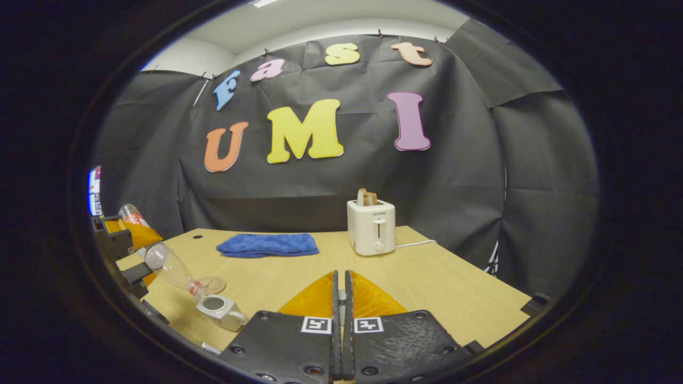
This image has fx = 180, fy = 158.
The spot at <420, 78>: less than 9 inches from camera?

No.

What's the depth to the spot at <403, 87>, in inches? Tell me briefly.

Somewhere near 23.0 inches.

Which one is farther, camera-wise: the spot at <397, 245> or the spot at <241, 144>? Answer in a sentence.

It's the spot at <241, 144>.

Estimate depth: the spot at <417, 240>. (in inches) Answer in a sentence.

That's 21.4 inches.

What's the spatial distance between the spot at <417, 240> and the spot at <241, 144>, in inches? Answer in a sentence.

It comes to 36.3 inches.

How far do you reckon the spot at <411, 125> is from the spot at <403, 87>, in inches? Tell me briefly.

Approximately 9.1 inches.

